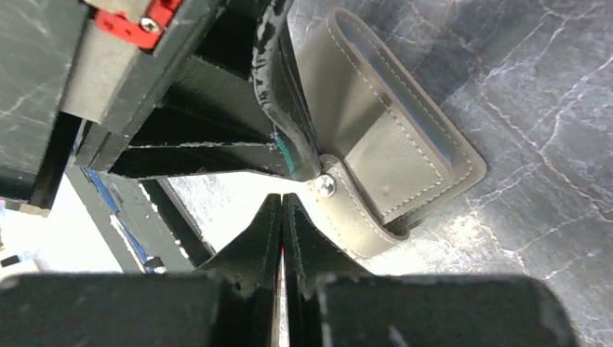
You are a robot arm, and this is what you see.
i need the depth for pixel (289,69) It's about 0.112 m away.
What depth does the camera see pixel (51,263) at? Approximately 0.539 m.
What's the camera's distance to pixel (149,202)? 0.303 m, roughly.
Estimate the camera's range to pixel (333,238). Roughly 0.180 m from the viewpoint.
Let me know the depth of pixel (168,223). About 0.298 m.
what depth is pixel (141,46) at 0.053 m, roughly.
Is pixel (335,111) nearer than 0.2 m to the camera or not? yes
